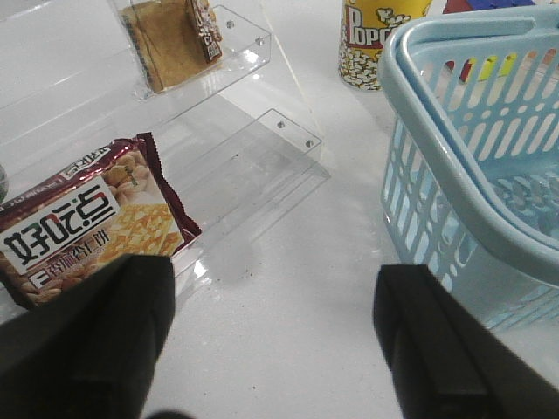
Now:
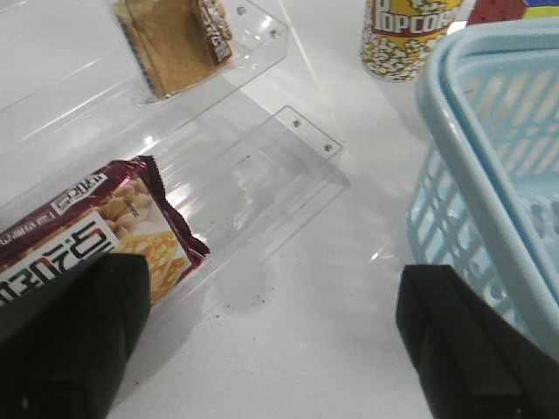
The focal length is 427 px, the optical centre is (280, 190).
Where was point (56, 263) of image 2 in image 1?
[63, 220]
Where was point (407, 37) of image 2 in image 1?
[378, 49]
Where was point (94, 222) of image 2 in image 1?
[98, 186]
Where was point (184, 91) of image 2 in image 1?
[178, 84]
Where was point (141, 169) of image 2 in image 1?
[141, 144]
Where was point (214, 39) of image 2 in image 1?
[206, 39]
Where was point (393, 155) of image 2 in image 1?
[369, 151]
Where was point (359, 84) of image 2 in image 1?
[337, 93]
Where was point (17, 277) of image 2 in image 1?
[28, 229]
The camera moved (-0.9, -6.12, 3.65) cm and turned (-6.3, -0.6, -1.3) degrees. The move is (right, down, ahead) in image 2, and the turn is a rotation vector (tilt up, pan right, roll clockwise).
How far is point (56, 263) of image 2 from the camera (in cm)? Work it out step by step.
In image 1: (63, 220)
Lens distortion: small
Corrected for the turn = (63, 220) rotated by (6.3, 0.6, 1.3) degrees = (69, 168)
Disparity in y = 168 − 263 = -95 px
Pixels from centre = 168 − 190 = -22 px
Depth = (focal length × move down − pixels from centre × move ahead) ÷ disparity = (427 × (-6.12) − (-22) × 3.65) ÷ (-95) = (-2613.24 − (-80.3)) ÷ (-95) = -2532.94 ÷ (-95) = 26.7 cm
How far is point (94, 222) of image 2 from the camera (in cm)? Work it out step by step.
In image 1: (98, 186)
Lens distortion: small
Corrected for the turn = (98, 186) rotated by (6.3, 0.6, 1.3) degrees = (103, 135)
Disparity in y = 135 − 222 = -87 px
Pixels from centre = 135 − 190 = -55 px
Depth = (focal length × move down − pixels from centre × move ahead) ÷ disparity = (427 × (-6.12) − (-55) × 3.65) ÷ (-87) = (-2613.24 − (-200.75)) ÷ (-87) = -2412.49 ÷ (-87) = 27.7 cm
